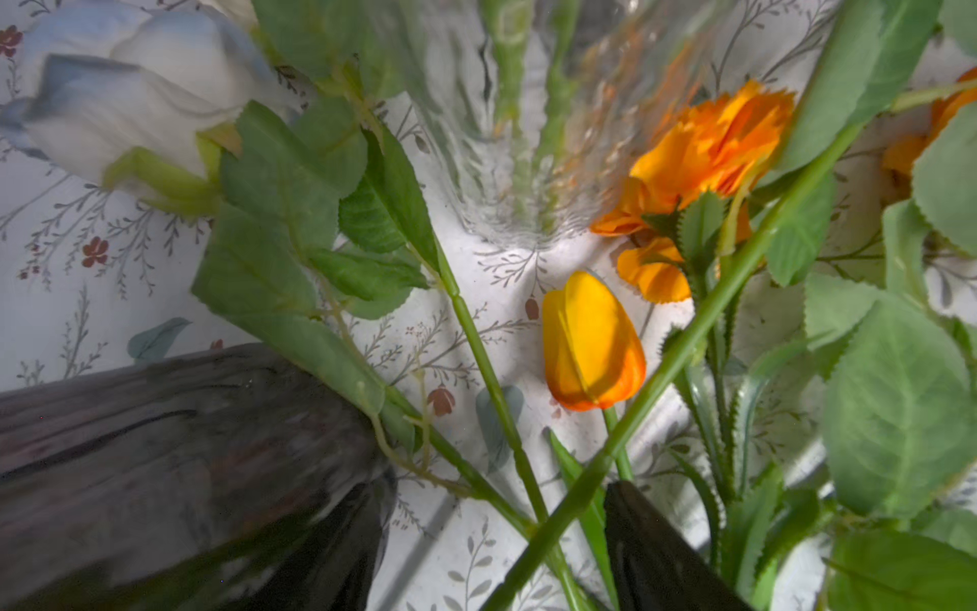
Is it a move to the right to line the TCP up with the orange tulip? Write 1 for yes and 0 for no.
1

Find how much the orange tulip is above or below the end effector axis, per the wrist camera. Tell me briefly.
27 millimeters up in the tool frame.

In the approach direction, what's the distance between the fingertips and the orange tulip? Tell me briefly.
Around 32 millimeters to go.

